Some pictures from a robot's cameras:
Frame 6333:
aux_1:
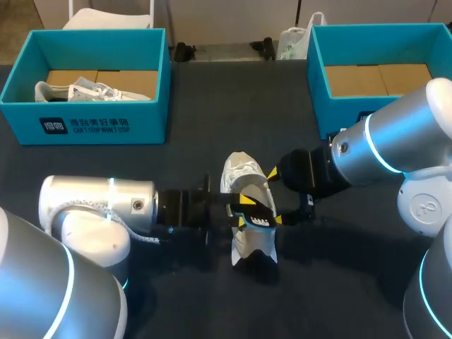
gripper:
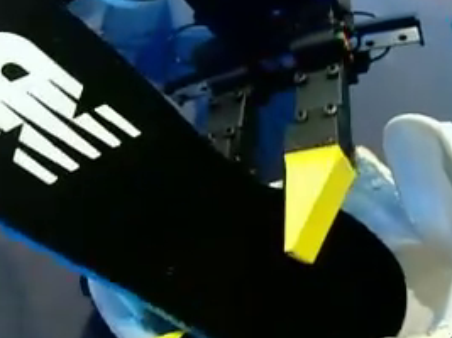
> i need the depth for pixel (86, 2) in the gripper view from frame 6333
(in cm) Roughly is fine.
49 centimeters
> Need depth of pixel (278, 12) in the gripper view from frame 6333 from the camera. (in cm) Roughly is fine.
16 centimeters
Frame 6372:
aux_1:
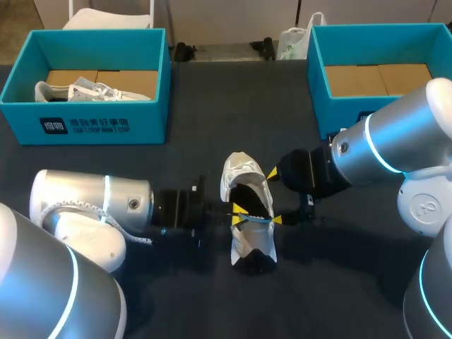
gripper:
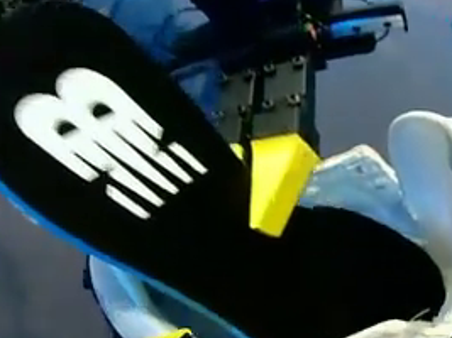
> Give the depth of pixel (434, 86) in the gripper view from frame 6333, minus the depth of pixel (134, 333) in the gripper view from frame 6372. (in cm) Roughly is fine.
25 centimeters
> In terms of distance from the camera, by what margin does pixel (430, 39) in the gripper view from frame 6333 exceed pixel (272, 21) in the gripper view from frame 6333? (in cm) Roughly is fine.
31 centimeters
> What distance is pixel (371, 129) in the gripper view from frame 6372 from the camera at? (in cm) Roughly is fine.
33 centimeters
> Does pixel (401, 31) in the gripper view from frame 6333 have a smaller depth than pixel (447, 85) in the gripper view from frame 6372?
yep
